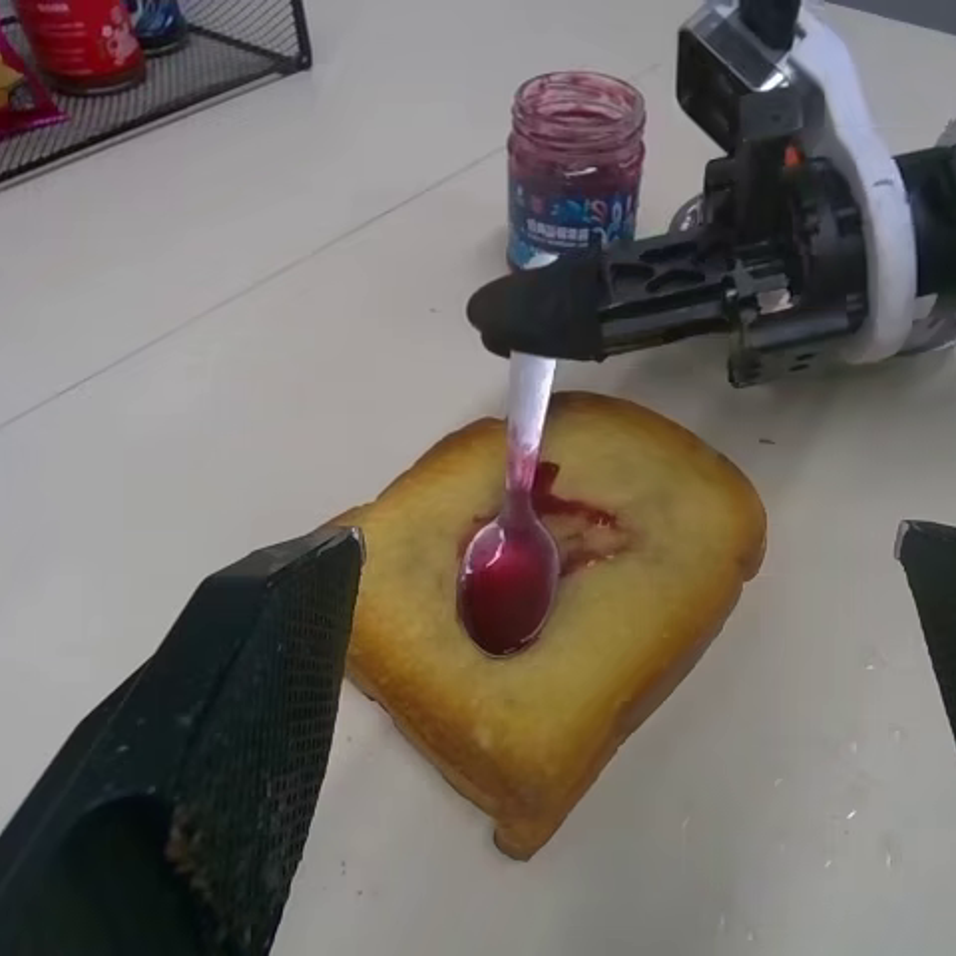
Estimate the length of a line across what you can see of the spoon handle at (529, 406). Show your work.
True size: about 4.2 cm
Opposite edges: (524, 491), (533, 354)
Size in pixels = sqrt((533 - 524)^2 + (491 - 354)^2) = 137 px
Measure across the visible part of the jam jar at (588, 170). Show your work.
True size: about 5.3 cm
Opposite edges: (508, 170), (640, 170)
Size in pixels = 640 - 508 = 132 px
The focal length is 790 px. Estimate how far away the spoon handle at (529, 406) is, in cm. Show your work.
Distance from the camera = focal length * true size / size in pixels = 790 * 4.2 / 137 = 24.2 cm
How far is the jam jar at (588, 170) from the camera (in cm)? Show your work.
Distance from the camera = focal length * true size / size in pixels = 790 * 5.3 / 132 = 31.7 cm
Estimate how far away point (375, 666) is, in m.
0.20
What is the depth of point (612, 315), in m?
0.22
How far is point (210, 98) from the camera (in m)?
0.46
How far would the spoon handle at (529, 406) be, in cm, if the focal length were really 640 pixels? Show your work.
Distance from the camera = focal length * true size / size in pixels = 640 * 4.2 / 137 = 19.6 cm
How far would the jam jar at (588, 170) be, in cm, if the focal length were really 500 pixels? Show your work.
Distance from the camera = focal length * true size / size in pixels = 500 * 5.3 / 132 = 20.1 cm
